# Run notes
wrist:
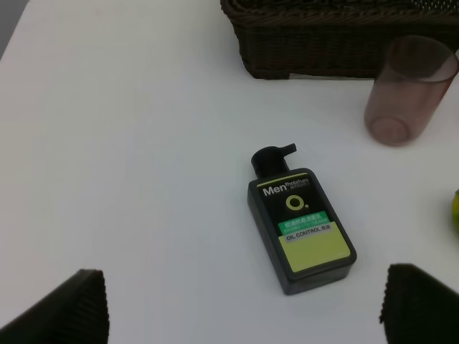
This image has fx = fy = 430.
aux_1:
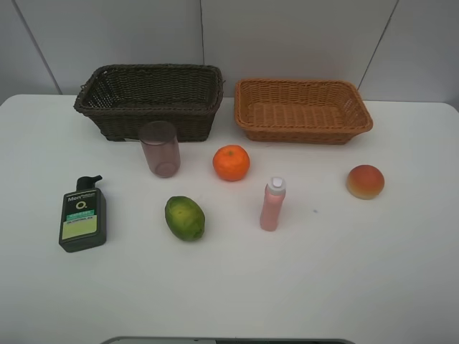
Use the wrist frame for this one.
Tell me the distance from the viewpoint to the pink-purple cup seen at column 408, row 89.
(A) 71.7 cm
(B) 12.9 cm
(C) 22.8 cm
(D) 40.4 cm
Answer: D
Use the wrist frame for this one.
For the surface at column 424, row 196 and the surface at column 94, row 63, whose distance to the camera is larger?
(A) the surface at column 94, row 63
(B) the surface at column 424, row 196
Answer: A
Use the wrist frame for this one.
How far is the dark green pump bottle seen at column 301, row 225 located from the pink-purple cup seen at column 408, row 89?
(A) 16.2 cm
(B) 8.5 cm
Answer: A
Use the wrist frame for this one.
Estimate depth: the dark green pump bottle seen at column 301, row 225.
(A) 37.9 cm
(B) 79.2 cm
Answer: A
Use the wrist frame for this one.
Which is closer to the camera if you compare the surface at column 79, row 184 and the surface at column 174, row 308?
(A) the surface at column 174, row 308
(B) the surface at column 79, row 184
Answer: A
